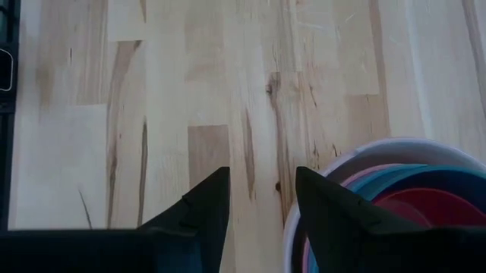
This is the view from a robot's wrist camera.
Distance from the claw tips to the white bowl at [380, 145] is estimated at 4.7 inches.
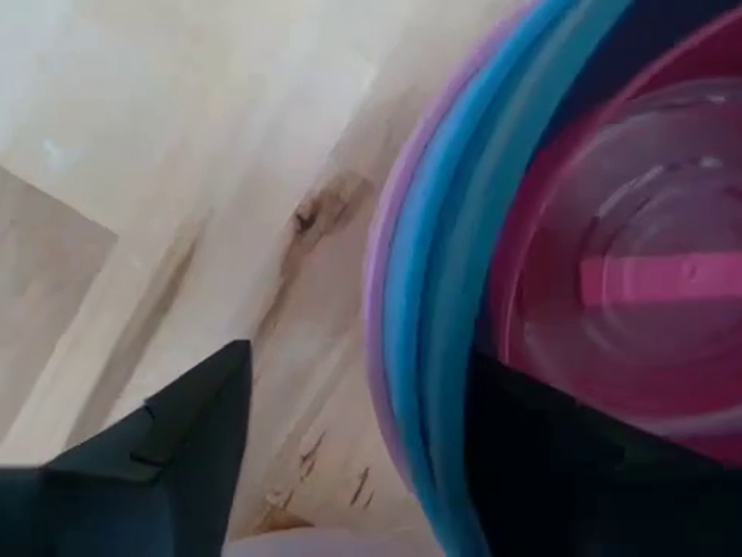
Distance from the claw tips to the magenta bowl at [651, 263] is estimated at 3.7 inches.
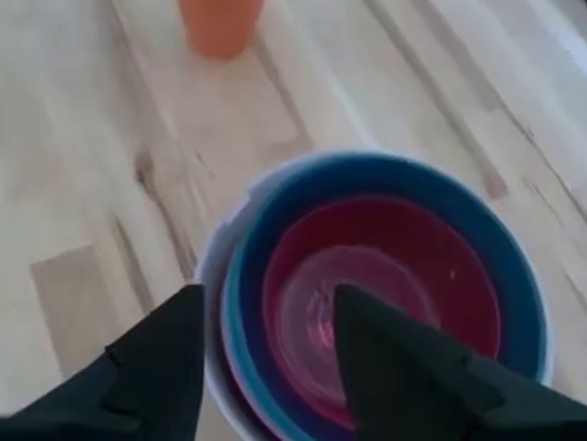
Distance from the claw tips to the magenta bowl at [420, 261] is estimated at 8.4 inches.
